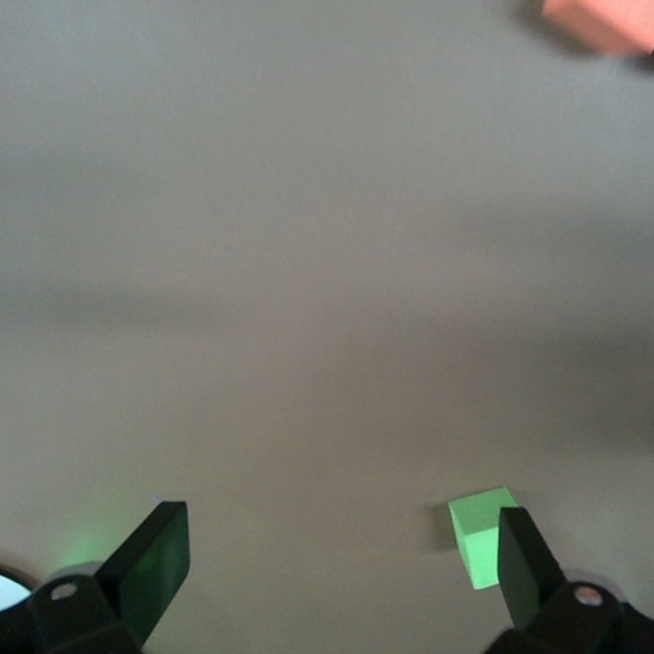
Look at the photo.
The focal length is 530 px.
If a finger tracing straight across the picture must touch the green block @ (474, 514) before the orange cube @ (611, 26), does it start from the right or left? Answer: left
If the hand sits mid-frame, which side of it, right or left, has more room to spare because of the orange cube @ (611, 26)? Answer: left
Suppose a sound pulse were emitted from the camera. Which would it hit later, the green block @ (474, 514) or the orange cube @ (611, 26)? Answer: the green block
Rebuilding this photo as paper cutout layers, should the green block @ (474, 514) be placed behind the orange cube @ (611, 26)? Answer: yes
